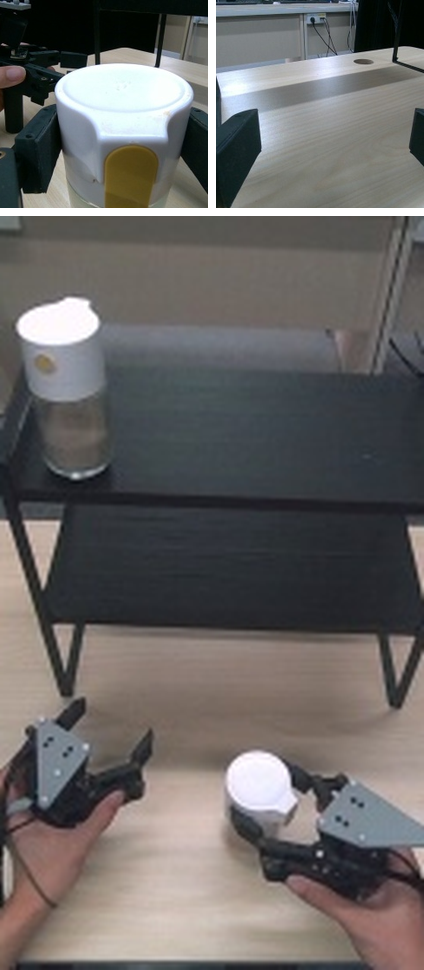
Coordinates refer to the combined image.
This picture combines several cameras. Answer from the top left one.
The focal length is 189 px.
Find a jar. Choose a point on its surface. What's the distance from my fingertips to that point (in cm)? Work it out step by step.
Where the fingertips would meet: pixel (116, 118), depth ≈ 11.2 cm
Jar: pixel (125, 113), depth ≈ 6.9 cm
Forward = object depth - fingertip depth = 6.9 - 11.2 = -4.3 cm
Right of the fingertips ≈ 0.0 cm
Down from the fingertips ≈ -0.5 cm
Total distance = sqrt(forward^2 + right^2 + down^2) = sqrt((-4.3)^2 + 0.0^2 + (-0.5)^2) = 4.3 cm
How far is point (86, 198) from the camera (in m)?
0.083
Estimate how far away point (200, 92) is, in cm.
40.0
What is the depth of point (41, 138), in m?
0.072
